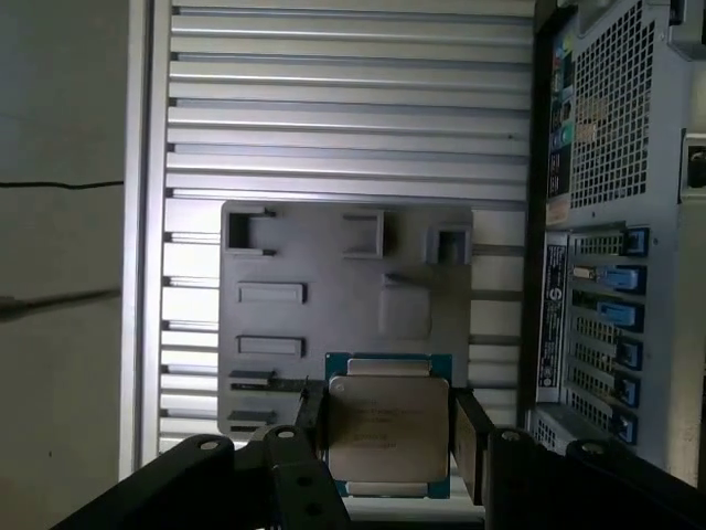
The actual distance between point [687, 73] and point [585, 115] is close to 9.6 cm.
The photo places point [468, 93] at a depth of 37.5 cm.
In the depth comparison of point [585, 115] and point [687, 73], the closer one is point [687, 73].
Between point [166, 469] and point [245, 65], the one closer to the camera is point [166, 469].
